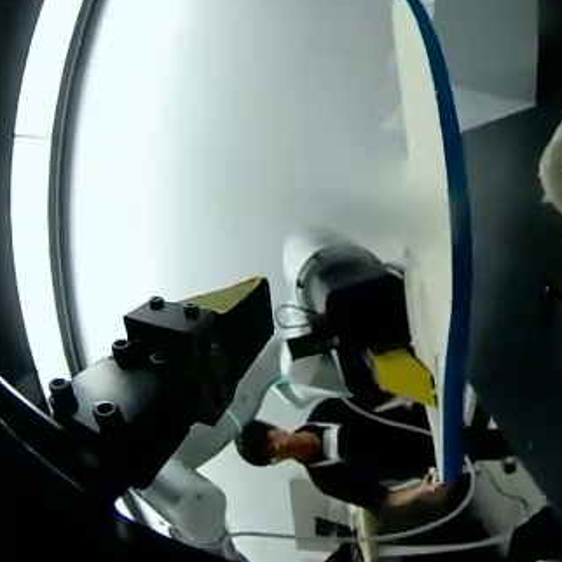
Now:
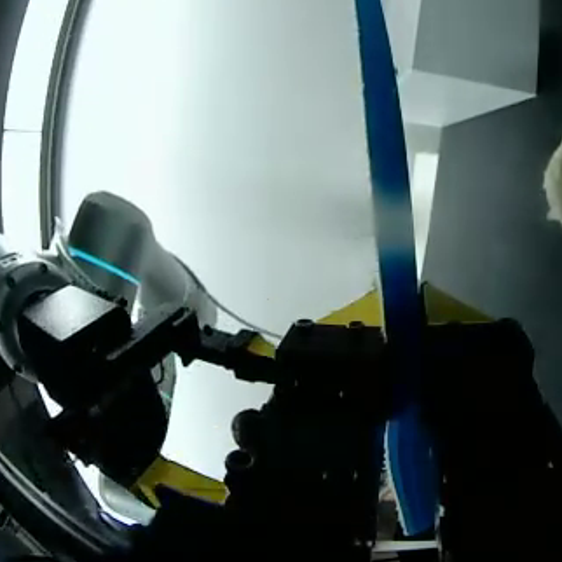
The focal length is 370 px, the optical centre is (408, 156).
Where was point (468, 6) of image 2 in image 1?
[475, 24]
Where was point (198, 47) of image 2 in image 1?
[209, 60]
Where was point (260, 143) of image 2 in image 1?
[271, 154]
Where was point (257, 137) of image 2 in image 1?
[268, 147]
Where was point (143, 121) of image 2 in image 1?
[155, 131]
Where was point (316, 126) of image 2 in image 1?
[326, 138]
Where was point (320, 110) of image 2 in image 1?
[329, 122]
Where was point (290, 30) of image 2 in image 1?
[300, 44]
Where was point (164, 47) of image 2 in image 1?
[176, 59]
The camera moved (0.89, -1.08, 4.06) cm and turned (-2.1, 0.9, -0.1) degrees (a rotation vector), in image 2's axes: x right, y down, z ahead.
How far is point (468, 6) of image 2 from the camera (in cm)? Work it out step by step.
In image 1: (475, 24)
Lens distortion: too large to triangulate
Depth ~ 37.0 cm
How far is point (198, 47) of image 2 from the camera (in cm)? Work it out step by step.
In image 1: (209, 60)
Lens distortion: too large to triangulate
Depth ~ 144.8 cm
